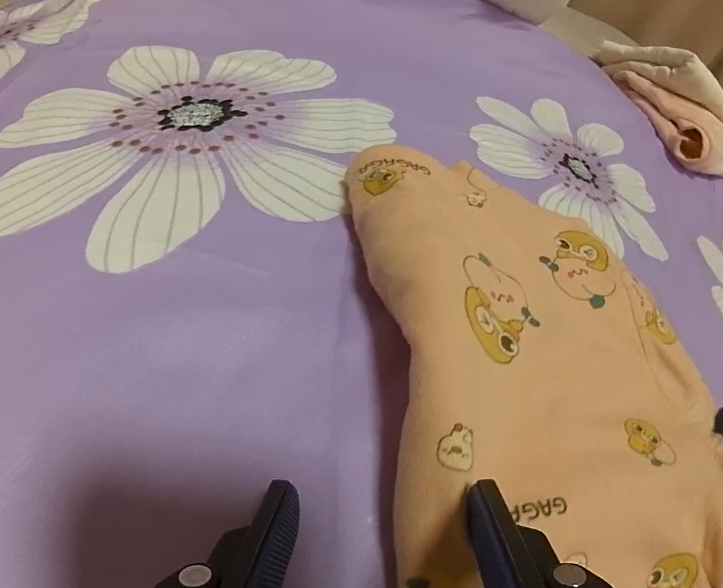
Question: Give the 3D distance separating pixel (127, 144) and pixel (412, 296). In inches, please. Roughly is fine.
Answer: approx. 7 in

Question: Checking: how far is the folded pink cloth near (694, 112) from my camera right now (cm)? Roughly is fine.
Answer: approx. 45 cm

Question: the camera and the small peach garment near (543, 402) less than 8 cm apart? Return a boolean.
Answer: false

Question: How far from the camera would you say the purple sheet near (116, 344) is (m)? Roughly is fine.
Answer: approx. 0.14 m

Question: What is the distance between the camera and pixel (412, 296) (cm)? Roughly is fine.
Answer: approx. 16 cm

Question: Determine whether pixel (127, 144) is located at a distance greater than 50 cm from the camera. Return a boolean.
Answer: false

